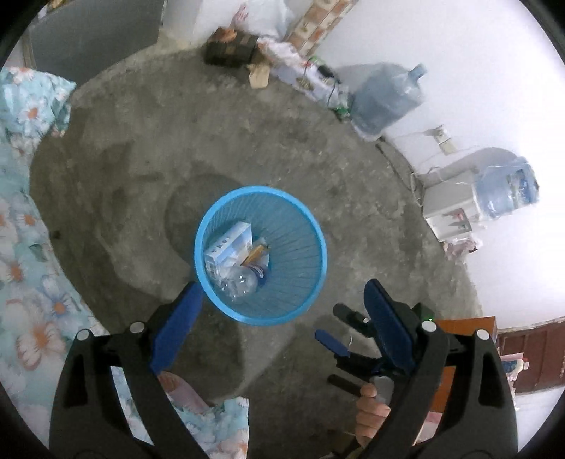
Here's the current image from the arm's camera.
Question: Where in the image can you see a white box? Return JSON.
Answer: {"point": [231, 244]}

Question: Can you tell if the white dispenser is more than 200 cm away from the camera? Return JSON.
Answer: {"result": false}

